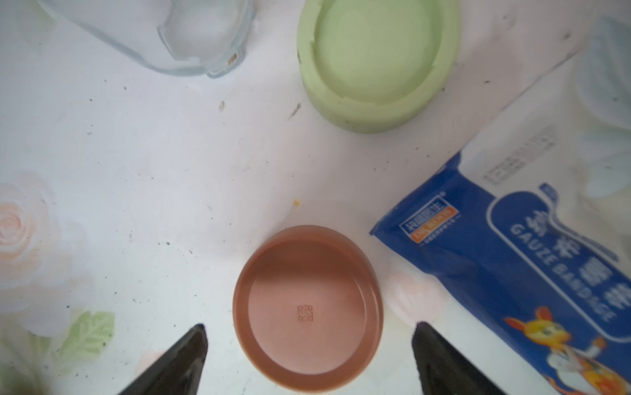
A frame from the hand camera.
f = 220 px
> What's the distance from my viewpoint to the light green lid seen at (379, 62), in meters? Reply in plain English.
From where the picture was taken, the light green lid seen at (379, 62) is about 0.123 m away.
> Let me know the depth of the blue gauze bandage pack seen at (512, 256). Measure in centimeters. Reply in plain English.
Relative to the camera, the blue gauze bandage pack seen at (512, 256) sits at a depth of 9.3 cm.
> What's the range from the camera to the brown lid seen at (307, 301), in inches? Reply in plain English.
In camera coordinates, the brown lid seen at (307, 301) has a depth of 4.7 in.
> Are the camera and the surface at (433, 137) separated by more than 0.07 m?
Yes
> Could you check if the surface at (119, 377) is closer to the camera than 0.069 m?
No
